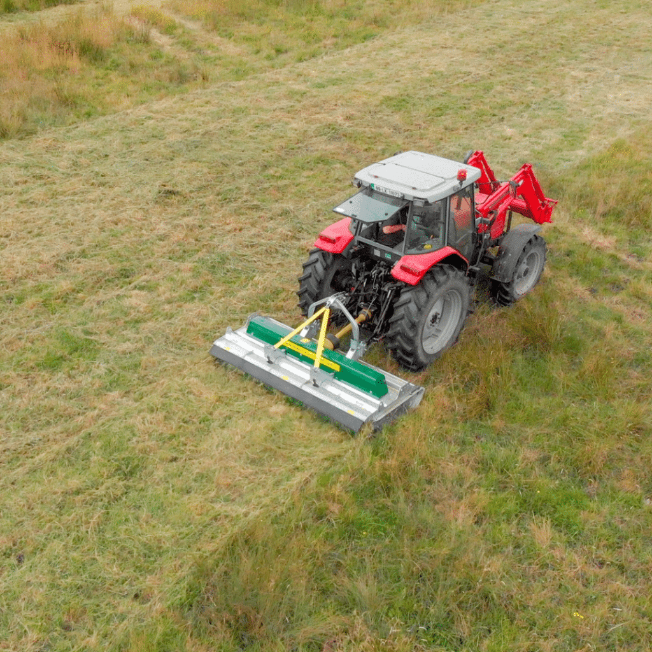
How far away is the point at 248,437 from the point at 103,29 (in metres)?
12.7

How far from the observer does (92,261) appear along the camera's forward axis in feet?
28.1

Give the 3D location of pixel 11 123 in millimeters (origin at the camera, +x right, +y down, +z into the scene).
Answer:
(-5283, -3399, 11664)

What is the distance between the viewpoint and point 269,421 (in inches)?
243

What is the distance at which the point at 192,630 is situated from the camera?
451cm

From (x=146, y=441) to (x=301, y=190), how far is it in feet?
18.5

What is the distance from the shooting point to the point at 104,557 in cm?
499

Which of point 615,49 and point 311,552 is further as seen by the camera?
point 615,49

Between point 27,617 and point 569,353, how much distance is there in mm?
5430

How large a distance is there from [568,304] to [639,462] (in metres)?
2.55

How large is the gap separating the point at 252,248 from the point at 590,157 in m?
6.23

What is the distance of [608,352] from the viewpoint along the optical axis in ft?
23.3

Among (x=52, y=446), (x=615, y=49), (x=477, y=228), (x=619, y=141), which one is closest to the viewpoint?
(x=52, y=446)

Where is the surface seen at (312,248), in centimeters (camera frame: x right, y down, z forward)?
(-18, -102, 909)

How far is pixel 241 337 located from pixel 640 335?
4.31 meters

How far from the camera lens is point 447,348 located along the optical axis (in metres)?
7.03

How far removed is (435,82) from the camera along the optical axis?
14.9m

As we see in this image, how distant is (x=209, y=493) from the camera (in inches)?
217

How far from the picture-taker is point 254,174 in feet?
35.9

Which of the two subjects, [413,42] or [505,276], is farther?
[413,42]

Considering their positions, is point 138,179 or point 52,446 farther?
point 138,179

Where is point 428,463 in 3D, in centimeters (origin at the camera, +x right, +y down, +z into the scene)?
(85, 114, 576)

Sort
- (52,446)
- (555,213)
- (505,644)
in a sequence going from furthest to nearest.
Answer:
(555,213) → (52,446) → (505,644)
